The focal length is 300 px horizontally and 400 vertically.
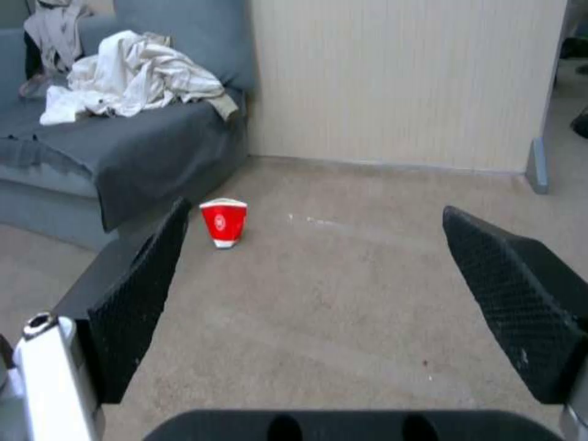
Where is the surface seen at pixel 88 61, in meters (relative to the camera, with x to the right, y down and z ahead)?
(-0.853, -0.500, 1.225)

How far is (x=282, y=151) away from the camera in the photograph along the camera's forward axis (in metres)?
1.447

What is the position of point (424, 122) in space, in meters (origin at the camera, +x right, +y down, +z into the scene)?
(0.514, -0.295, 1.176)

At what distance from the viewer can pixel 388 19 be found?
1100 millimetres

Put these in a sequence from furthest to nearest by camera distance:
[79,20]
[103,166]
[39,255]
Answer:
[79,20]
[39,255]
[103,166]

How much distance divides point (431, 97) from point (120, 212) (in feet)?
3.657

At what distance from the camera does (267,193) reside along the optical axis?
47.40 inches

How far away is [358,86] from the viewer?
1220 millimetres

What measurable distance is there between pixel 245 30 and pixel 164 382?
3.502 ft

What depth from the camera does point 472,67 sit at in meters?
1.059

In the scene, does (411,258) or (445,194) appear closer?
(411,258)

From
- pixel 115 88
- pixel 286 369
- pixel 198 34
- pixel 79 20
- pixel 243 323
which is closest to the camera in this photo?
pixel 286 369

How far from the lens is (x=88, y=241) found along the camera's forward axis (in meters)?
0.978

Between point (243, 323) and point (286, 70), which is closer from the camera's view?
point (243, 323)

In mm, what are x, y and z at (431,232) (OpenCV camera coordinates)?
(411, 23, 897)

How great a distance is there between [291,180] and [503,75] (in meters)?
0.819

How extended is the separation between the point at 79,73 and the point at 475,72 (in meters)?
1.541

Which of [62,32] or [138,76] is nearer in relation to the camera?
[138,76]

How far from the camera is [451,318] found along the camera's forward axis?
25.71 inches

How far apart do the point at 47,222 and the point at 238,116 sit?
2.492ft

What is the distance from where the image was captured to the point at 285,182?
1266 mm

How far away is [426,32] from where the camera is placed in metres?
1.072

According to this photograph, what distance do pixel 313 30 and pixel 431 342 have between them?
3.252 feet
